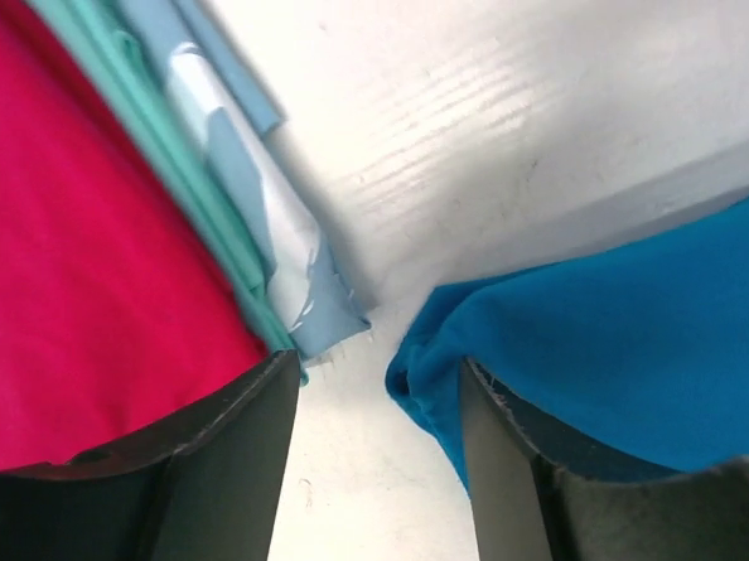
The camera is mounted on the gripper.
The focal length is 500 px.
<question>If the image were rotated 180 degrees, which side would the light teal cloth located at 105,49 be on, right or left?
1: right 2: left</question>
<answer>1</answer>
<question>If the camera pans right, will the light teal cloth located at 105,49 drift toward the middle of the frame?
1: no 2: yes</question>
<answer>1</answer>
